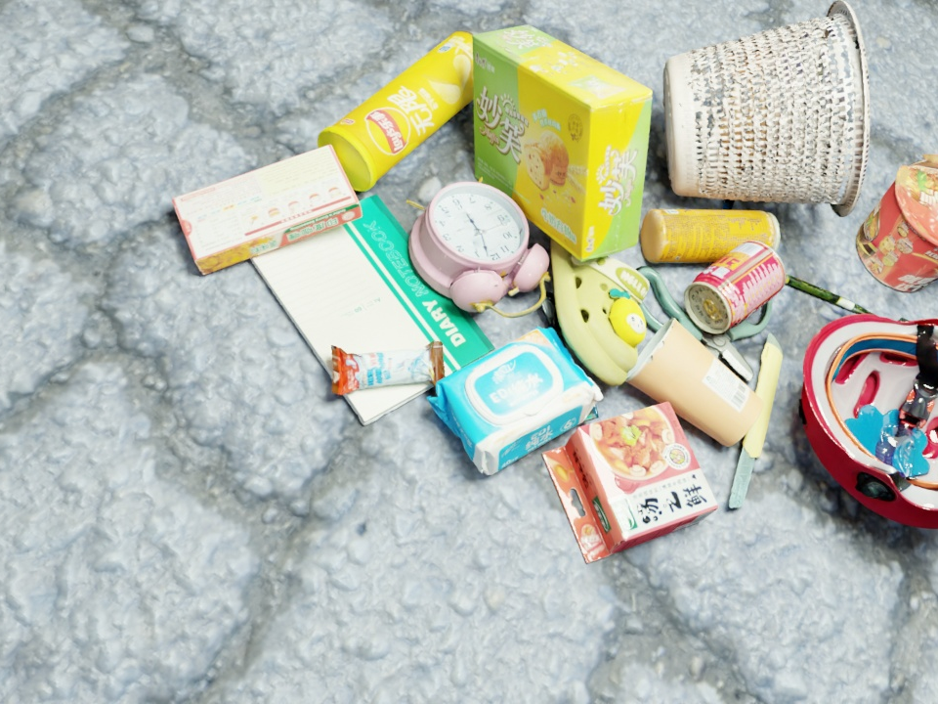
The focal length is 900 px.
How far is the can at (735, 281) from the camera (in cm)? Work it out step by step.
Opposite edges: (691, 319), (777, 254)
True size parallel to the image plane ≈ 11.2 cm
Size in pixels = √((777 - 691)² + (319 - 254)²) = 108 px
Depth = focal length · true size / size in pixels = 900 · 11.2 / 108 = 93.3 cm
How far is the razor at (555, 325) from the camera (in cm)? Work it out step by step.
Opposite edges: (546, 298), (592, 420)
True size parallel to the image plane ≈ 12.8 cm
Size in pixels = √((592 - 546)² + (420 - 298)²) = 130 px
Depth = focal length · true size / size in pixels = 900 · 12.8 / 130 = 88.6 cm
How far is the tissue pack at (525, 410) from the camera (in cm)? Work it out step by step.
Opposite edges: (454, 434), (578, 365)
True size parallel to the image plane ≈ 12.9 cm
Size in pixels = √((578 - 454)² + (434 - 365)²) = 142 px
Depth = focal length · true size / size in pixels = 900 · 12.9 / 142 = 81.8 cm
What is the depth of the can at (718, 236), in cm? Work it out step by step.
Opposite edges: (639, 236), (780, 236)
True size parallel to the image plane ≈ 15.4 cm
Size in pixels = 780 - 639 = 141 px
Depth = focal length · true size / size in pixels = 900 · 15.4 / 141 = 98.3 cm
